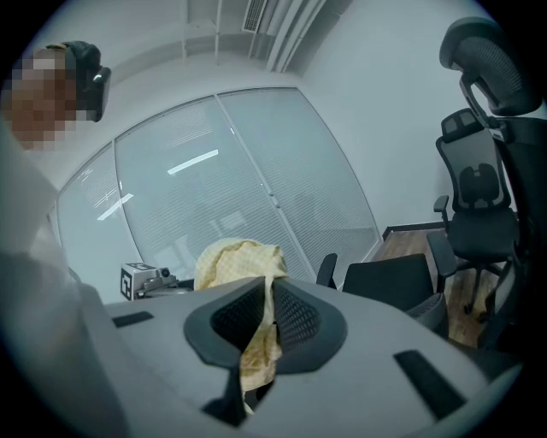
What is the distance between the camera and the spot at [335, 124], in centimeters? 128.1 cm
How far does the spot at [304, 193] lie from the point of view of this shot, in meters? 1.104 m
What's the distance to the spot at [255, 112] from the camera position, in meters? 1.068 m
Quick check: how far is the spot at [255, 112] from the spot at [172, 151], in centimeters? 85.0 cm
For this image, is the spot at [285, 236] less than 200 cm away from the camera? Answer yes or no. yes
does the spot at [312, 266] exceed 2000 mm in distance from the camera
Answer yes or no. no
